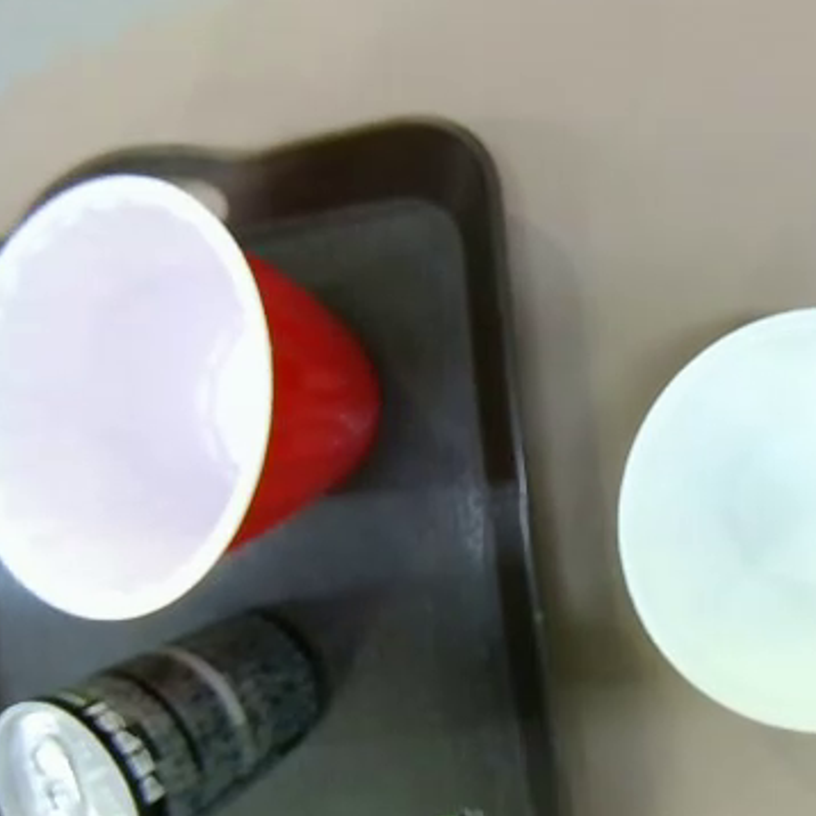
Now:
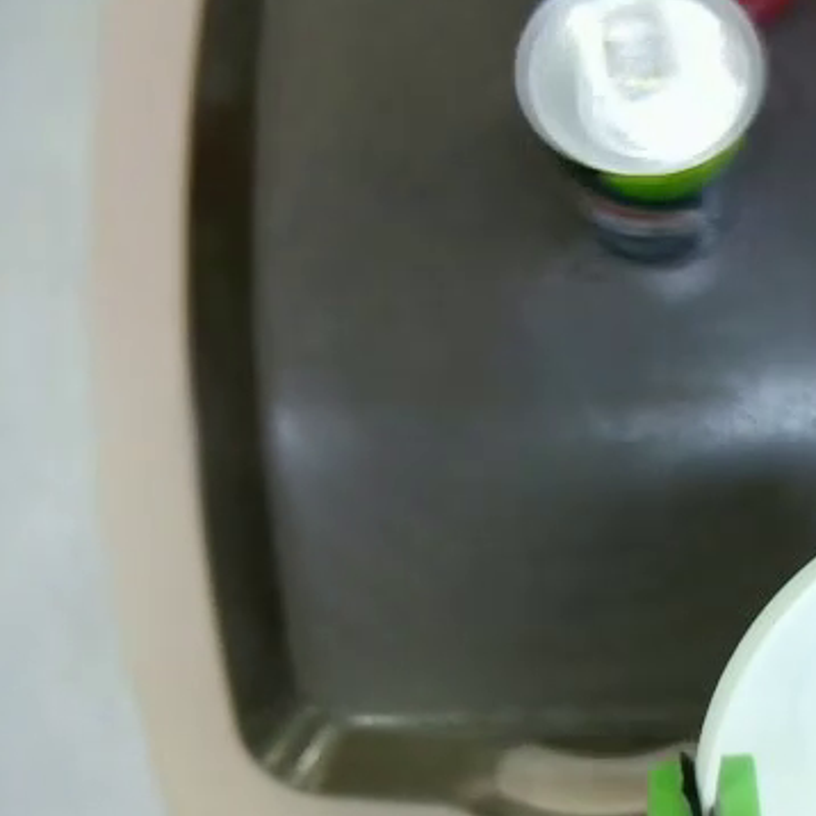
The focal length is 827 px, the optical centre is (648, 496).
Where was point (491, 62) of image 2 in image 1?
hidden
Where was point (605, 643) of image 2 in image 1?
out of view
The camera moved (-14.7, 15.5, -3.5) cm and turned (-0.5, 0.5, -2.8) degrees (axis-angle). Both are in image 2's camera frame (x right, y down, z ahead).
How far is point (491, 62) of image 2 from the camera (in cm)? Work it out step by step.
Match in image 1: hidden, so can't triangulate
Estimated depth ≈ 26.6 cm
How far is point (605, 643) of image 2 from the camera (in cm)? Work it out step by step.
Match in image 1: out of view, so can't triangulate
Estimated depth ≈ 29.2 cm
